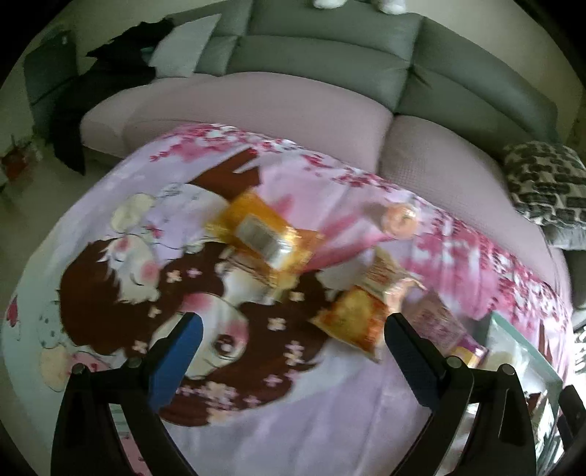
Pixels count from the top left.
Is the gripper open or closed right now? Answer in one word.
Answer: Open
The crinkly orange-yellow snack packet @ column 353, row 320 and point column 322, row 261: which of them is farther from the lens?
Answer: point column 322, row 261
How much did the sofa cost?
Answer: Can't tell from the photo
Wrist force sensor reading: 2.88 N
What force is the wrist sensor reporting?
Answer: The wrist sensor is reporting a force of 2.88 N.
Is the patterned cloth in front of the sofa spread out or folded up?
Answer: Spread out
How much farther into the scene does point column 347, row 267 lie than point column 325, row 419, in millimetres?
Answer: 81
